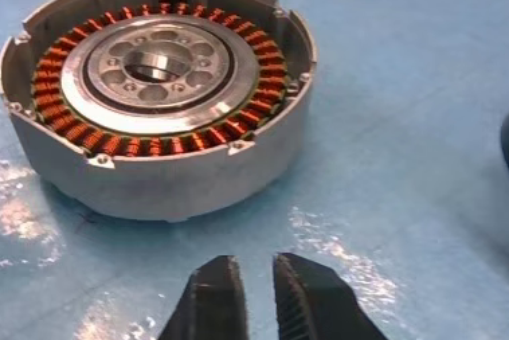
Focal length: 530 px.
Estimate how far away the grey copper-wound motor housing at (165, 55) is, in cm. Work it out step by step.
Physical span: about 9.7 cm
Edges: (2, 55), (316, 55)
Apparent span = 316 - 2 = 314 px
Distance = focal length * physical span / apparent span = 530 * 9.7 / 314 = 16.4 cm
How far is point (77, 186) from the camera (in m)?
0.150
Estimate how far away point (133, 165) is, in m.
0.135
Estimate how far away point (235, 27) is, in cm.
18.3
